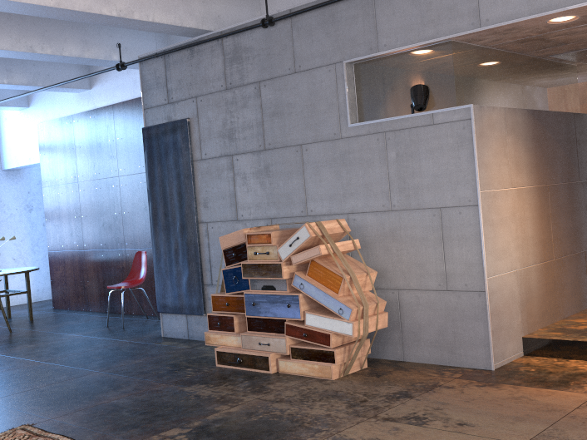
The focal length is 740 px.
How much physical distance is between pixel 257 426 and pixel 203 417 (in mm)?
515

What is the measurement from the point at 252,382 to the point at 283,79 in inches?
115

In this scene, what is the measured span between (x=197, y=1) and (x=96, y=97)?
152 inches

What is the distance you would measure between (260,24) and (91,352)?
4048 millimetres

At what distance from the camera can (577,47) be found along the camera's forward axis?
689cm

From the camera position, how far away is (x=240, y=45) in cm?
760

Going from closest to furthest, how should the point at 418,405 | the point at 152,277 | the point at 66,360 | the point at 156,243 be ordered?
the point at 418,405, the point at 66,360, the point at 156,243, the point at 152,277

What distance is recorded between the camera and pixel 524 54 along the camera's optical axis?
700 centimetres

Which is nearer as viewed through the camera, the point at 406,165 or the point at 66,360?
the point at 406,165

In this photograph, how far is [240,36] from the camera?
7.59 m

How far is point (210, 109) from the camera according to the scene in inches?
315

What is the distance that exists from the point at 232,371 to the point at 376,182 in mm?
2143

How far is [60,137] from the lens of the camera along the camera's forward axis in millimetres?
12112

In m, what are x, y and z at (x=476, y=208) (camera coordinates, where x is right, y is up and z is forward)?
(1.47, 0.09, 5.88)

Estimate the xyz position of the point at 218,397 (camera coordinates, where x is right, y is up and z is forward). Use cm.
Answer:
(-59, -140, 583)

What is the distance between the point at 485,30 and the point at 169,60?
397 cm

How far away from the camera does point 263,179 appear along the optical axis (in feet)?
24.7

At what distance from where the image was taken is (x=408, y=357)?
6456mm

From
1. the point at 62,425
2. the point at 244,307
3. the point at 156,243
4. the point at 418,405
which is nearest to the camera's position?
the point at 418,405

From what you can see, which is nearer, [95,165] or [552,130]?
[552,130]

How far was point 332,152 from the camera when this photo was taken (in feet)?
22.5

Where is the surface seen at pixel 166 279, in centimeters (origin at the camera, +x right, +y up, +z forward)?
(-148, -70, 870)

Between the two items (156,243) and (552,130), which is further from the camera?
(156,243)
